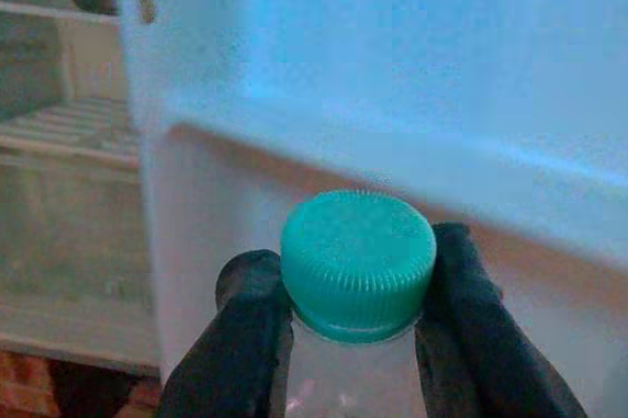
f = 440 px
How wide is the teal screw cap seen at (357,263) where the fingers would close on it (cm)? 2.8 cm
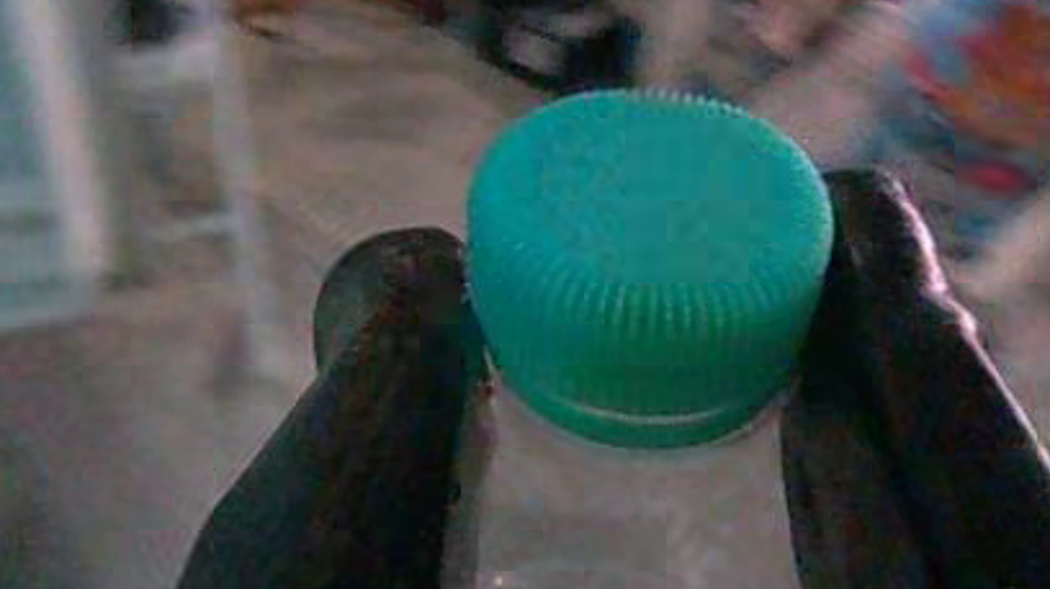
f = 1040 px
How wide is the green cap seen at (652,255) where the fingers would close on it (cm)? 2.7 cm
